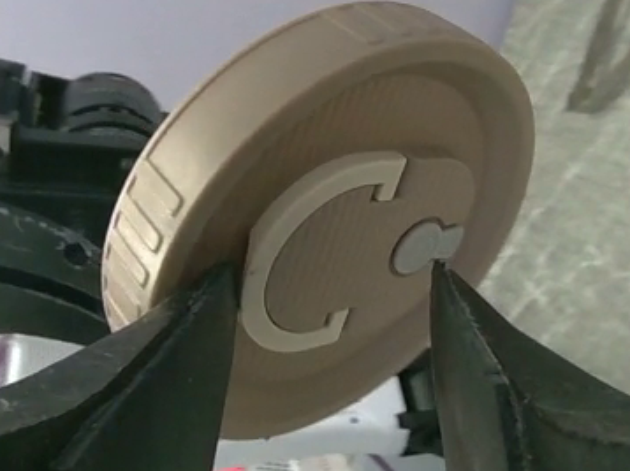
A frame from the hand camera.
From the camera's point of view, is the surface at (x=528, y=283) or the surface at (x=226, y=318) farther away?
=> The surface at (x=528, y=283).
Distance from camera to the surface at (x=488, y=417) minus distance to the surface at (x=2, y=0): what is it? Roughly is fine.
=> About -58 cm.
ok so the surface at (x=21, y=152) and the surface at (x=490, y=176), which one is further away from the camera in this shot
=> The surface at (x=21, y=152).
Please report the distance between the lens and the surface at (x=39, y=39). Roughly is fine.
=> About 68 cm.
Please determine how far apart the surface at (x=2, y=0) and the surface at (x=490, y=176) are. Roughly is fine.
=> About 62 cm.
